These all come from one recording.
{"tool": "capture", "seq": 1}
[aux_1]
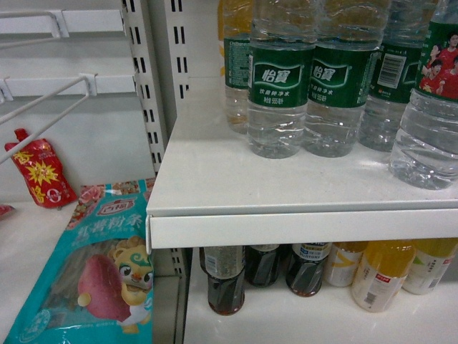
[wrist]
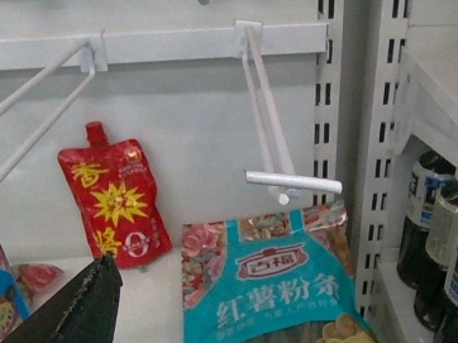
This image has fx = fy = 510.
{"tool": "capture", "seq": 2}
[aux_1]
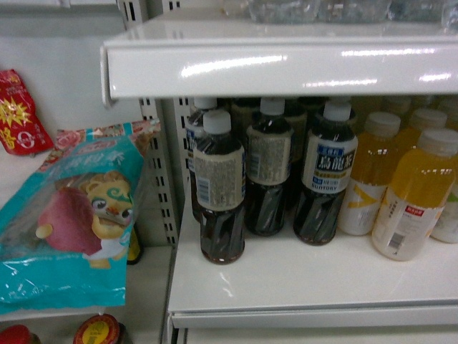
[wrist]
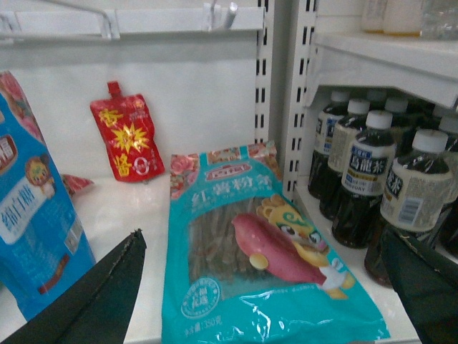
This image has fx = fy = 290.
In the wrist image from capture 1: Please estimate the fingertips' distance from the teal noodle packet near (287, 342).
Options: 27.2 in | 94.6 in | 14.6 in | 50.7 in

14.6 in

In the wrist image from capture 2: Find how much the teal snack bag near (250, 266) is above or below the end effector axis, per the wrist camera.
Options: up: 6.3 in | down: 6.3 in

down: 6.3 in

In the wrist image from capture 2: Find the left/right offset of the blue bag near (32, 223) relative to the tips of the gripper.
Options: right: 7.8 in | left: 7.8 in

left: 7.8 in

